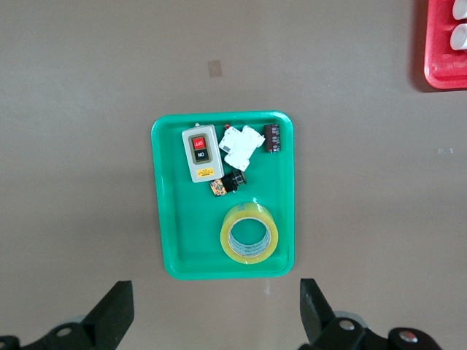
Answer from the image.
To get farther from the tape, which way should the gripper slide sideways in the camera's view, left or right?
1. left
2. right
1
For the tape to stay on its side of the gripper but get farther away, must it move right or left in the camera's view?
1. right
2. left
1
